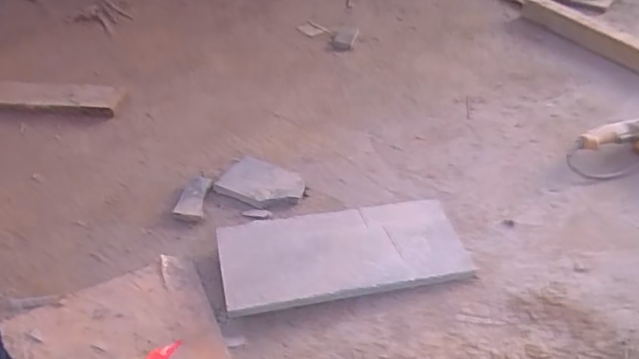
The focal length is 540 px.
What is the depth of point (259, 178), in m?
1.149
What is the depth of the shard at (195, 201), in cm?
113.5
